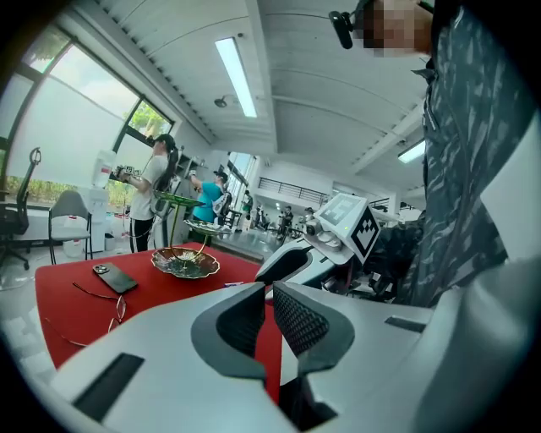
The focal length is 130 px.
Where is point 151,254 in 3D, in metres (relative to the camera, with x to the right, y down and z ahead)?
(-0.523, 0.160, 0.440)

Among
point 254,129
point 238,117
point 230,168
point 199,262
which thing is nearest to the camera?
point 199,262

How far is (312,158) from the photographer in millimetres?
2916

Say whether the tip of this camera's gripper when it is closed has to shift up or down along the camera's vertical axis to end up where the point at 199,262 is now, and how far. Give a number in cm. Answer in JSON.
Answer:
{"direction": "down", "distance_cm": 13.7}

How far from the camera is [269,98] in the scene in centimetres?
145.0

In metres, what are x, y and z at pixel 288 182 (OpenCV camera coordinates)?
(0.747, -1.410, 4.894)

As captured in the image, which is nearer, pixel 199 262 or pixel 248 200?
pixel 199 262

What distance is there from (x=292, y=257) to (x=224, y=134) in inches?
151.77

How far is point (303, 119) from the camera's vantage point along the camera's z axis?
1934 millimetres

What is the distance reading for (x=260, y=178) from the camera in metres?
5.036

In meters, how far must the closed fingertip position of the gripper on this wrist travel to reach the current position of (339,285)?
0.129

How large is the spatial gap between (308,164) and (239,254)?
8.993 ft

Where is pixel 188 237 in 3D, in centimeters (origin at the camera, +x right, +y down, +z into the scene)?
(-198.5, 46.6, 281.0)

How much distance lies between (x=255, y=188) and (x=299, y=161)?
242.9cm

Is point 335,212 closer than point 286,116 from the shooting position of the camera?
Yes

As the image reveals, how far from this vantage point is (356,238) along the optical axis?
140 millimetres

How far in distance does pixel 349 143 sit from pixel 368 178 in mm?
1306

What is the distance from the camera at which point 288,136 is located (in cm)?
255.6

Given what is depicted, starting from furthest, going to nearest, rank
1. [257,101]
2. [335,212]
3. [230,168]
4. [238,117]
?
[230,168]
[238,117]
[257,101]
[335,212]

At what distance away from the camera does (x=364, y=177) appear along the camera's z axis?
2839 mm

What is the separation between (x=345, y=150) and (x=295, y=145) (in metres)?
1.161

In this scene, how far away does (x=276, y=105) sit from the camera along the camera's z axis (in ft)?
5.680

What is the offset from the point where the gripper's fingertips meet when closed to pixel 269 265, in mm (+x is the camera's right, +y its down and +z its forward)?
(-9, 25, 92)

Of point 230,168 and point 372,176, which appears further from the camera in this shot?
point 230,168

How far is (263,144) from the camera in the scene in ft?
9.795

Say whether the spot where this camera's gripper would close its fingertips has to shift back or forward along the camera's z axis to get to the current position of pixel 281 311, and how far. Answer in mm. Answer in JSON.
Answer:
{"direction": "back", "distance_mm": 21}

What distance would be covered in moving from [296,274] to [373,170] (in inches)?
151.14
